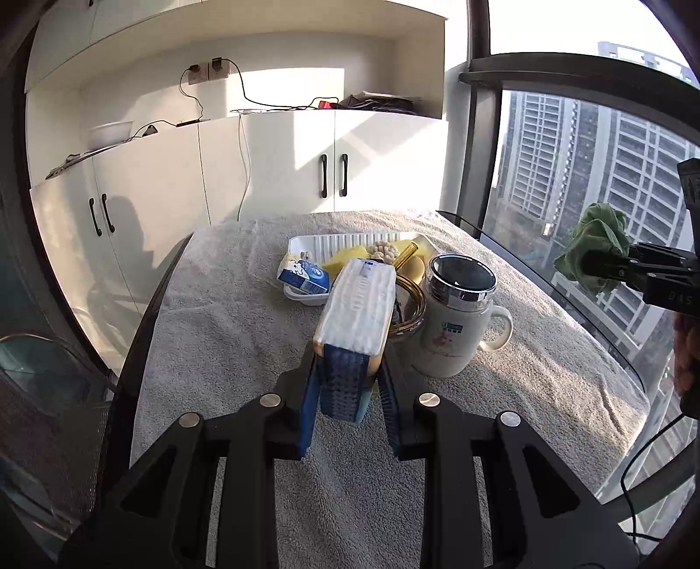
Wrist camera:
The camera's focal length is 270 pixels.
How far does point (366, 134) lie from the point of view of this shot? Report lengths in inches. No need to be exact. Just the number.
28

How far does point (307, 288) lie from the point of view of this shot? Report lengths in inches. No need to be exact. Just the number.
15

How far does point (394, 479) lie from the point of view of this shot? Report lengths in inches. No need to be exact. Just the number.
7

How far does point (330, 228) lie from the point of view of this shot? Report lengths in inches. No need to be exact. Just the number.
25

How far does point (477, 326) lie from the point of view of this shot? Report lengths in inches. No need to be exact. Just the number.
10

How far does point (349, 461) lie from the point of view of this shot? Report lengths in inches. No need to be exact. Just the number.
8

